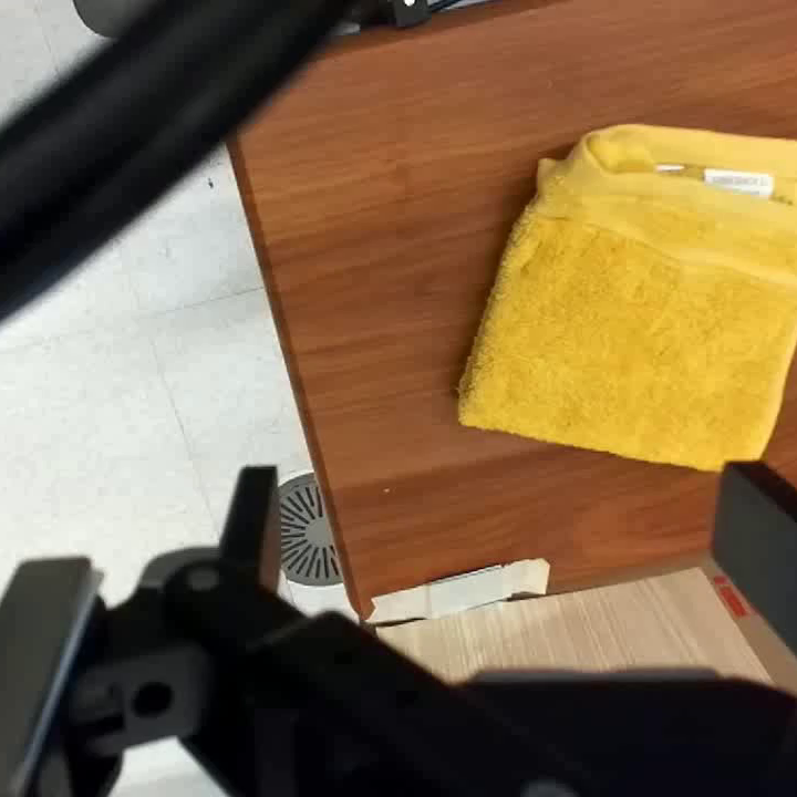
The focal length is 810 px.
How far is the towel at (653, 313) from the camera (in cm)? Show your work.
Real size ≈ 18.7 cm
Opposite edges: (607, 451), (715, 132)
Size in pixels = √((715 − 607)² + (451 − 132)²) = 337 px
Distance = focal length × real size / size in pixels = 810 × 18.7 / 337 = 44.9 cm
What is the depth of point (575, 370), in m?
0.46
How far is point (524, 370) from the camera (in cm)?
45.8
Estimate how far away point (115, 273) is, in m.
1.17
